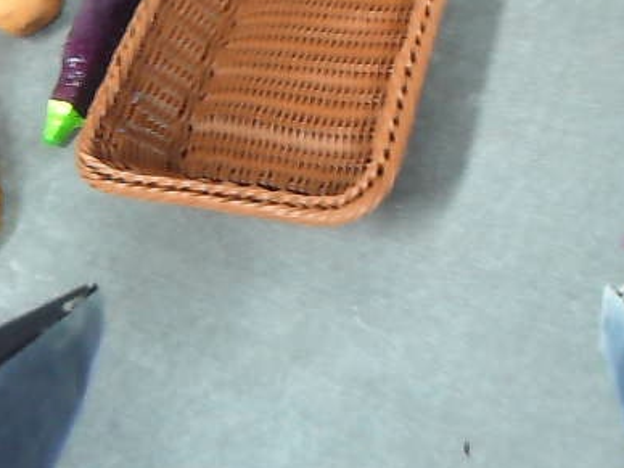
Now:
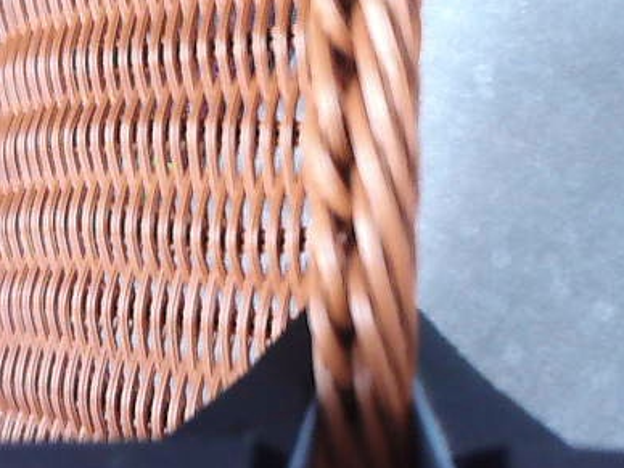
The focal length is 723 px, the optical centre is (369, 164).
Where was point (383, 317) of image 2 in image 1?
moved
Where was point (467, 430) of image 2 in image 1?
on the gripper
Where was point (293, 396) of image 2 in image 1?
on the gripper
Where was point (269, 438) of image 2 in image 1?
on the gripper
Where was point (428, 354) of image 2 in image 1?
on the gripper
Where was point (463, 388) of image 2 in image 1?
on the gripper
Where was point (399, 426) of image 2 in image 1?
on the gripper
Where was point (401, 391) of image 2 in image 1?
on the gripper
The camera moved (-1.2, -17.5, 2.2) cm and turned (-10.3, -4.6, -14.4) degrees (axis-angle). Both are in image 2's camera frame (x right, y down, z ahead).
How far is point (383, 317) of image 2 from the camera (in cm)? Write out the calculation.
Same point in image 1: it moved, so can't triangulate
Depth ≈ 8.9 cm
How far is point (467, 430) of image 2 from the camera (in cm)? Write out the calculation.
Same point in image 1: it moves with the camera, so can't triangulate
Depth ≈ 8.1 cm
